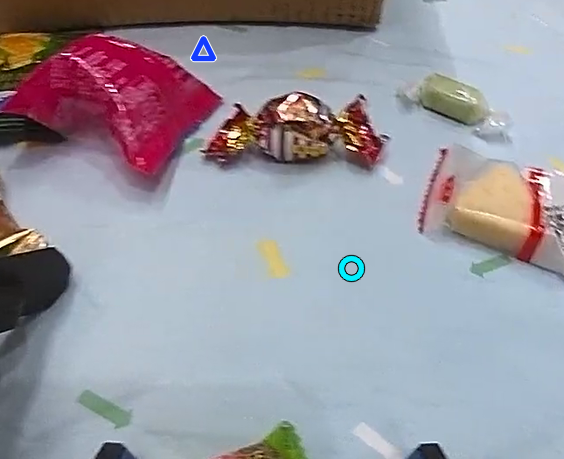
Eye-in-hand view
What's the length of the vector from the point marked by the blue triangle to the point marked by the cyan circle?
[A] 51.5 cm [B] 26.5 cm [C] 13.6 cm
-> C
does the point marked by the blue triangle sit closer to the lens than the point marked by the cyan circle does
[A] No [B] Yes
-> A
